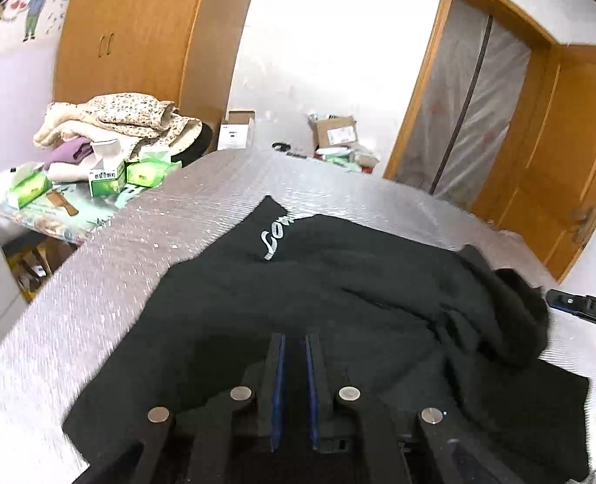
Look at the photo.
[INFO] the spot at pixel (79,283) depth estimate: 18.3 centimetres
[INFO] line length the black garment near (343,296) to the spot at pixel (79,283): 23.8 centimetres
[INFO] the black garment near (343,296)/the spot at pixel (158,129) farther from lens: the spot at pixel (158,129)
[INFO] measured depth of the spot at pixel (155,302): 16.0 centimetres
[INFO] the spot at pixel (245,183) behind the spot at pixel (92,247) (depth): 18.6 centimetres
[INFO] range to the spot at pixel (325,141): 122.9 centimetres
